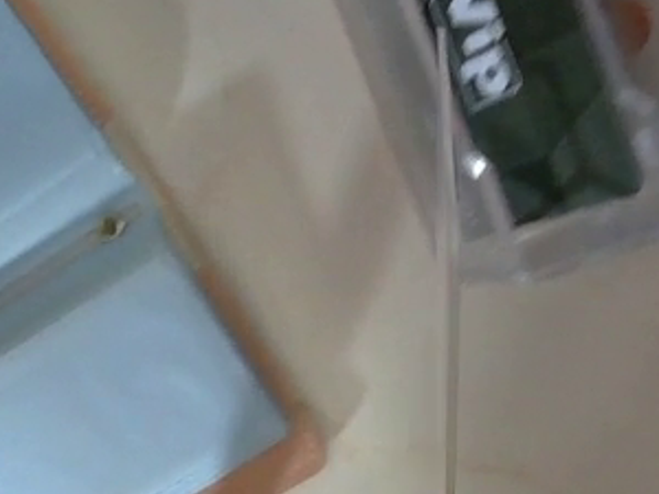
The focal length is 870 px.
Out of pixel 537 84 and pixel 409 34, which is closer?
pixel 537 84

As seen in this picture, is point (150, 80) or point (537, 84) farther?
point (150, 80)

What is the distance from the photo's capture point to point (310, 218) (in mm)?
217

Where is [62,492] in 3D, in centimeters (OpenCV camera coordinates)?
(-6.6, 6.1, 22.5)

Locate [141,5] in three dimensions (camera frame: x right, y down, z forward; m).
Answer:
(-0.045, -0.059, 0.218)

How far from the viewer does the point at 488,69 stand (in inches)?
6.86

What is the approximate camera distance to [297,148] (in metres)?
0.216

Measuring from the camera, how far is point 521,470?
216 mm

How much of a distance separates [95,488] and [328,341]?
0.069 m

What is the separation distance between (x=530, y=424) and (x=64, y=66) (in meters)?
0.147

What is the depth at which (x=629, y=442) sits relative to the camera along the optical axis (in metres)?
0.211

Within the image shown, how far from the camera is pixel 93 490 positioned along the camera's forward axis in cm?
22.5

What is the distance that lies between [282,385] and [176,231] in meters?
0.047

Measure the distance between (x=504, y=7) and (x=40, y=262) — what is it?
127 mm

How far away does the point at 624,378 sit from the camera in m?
0.209

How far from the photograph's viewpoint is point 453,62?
181 millimetres

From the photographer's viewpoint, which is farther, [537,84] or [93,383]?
[93,383]

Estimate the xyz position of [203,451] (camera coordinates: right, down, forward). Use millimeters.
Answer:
(-31, 51, 221)

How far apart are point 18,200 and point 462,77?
0.367ft

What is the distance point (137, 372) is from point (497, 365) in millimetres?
89

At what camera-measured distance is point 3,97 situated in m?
0.216
